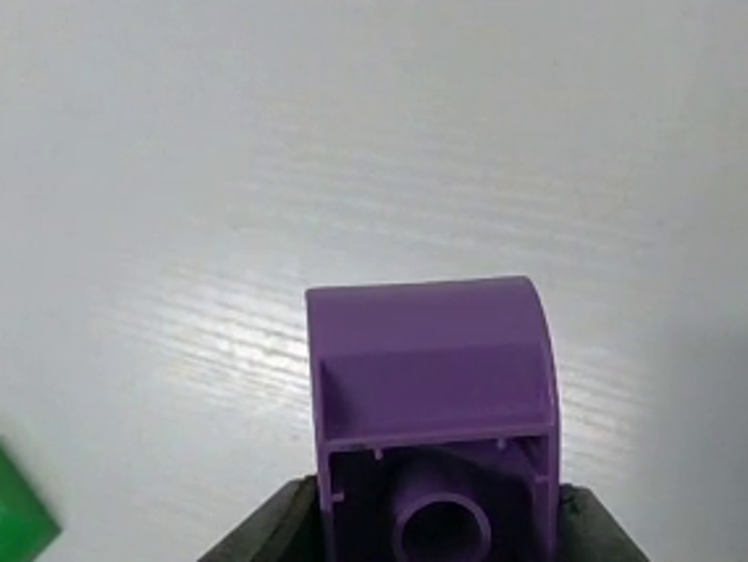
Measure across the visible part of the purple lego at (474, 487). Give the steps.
Real size ≈ 3.2 cm
Edges: (322, 498), (558, 481)
Apparent size = √((558 − 322)² + (498 − 481)²) = 237 px
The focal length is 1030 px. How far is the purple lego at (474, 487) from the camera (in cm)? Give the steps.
Distance from the camera = focal length × real size / apparent size = 1030 × 3.2 / 237 = 13.9 cm
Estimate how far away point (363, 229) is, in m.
0.339
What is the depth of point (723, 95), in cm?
31.1
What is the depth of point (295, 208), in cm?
34.6
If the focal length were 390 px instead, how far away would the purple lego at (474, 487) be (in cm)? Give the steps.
Distance from the camera = focal length × real size / apparent size = 390 × 3.2 / 237 = 5.3 cm
